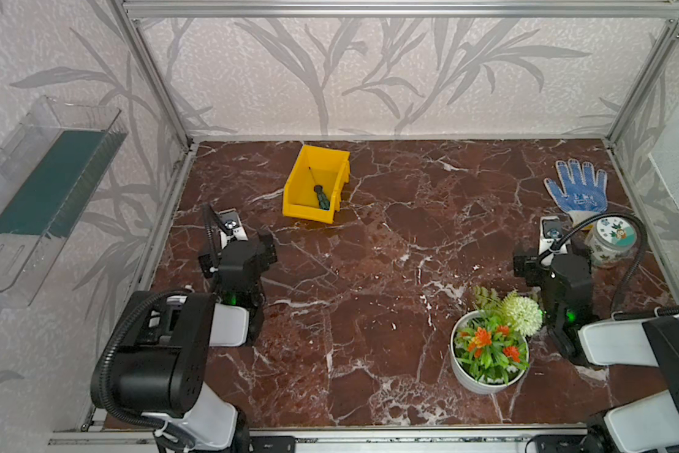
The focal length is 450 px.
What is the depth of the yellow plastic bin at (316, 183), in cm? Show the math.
Physical size ≈ 18.4 cm
Edges: (309, 219), (323, 147)
Size in the image = sqrt((323 - 309)^2 + (219 - 147)^2) = 73 px
Distance = focal length * physical size / size in the image = 450 * 18.4 / 73 = 113.4 cm
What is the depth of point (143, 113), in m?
1.08
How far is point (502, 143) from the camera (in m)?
1.23
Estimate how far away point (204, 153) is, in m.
1.22
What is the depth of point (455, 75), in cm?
113.6
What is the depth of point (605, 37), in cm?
105.2
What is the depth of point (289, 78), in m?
1.13
